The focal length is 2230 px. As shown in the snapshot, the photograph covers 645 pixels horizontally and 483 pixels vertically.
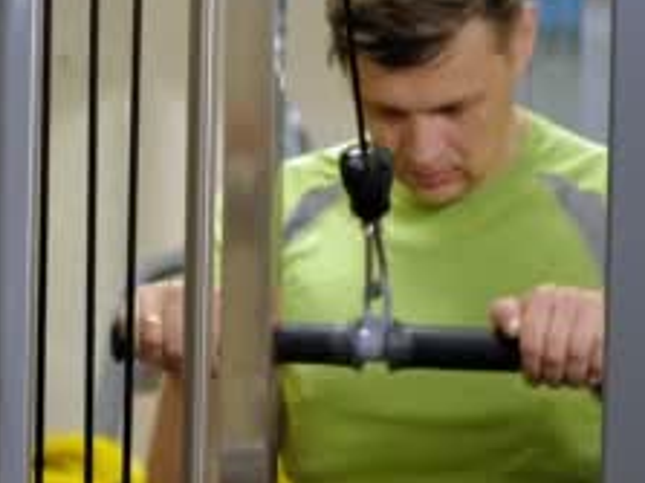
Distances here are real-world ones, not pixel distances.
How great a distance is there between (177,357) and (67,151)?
0.85ft

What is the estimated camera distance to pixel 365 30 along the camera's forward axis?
5.70 feet

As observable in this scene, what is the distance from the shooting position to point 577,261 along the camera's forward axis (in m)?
1.70

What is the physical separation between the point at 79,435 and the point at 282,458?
0.77 ft

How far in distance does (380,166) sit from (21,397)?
73 cm

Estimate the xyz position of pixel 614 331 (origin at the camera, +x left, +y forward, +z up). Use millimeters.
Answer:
(-135, 1029, -41)

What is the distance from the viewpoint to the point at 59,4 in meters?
1.13

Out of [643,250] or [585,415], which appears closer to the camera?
[643,250]

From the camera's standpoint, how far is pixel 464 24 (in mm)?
1736

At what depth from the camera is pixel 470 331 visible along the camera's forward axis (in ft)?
4.97

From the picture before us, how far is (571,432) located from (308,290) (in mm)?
239

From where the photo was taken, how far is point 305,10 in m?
3.17

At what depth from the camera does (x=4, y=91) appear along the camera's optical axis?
2.99 ft

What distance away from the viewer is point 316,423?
1.68 m

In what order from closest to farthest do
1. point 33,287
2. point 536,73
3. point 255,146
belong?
point 33,287
point 255,146
point 536,73

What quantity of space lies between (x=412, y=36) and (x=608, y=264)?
0.72 metres

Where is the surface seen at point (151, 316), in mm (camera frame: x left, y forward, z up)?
(111, 1447, -49)

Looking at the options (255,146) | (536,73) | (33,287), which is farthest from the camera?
(536,73)

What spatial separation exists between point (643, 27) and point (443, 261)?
740mm

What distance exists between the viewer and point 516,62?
1.78m

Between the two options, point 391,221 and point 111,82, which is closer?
point 111,82

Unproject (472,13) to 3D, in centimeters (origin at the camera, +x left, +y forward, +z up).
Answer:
(-12, 174, 18)

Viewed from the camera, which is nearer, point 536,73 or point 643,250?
point 643,250
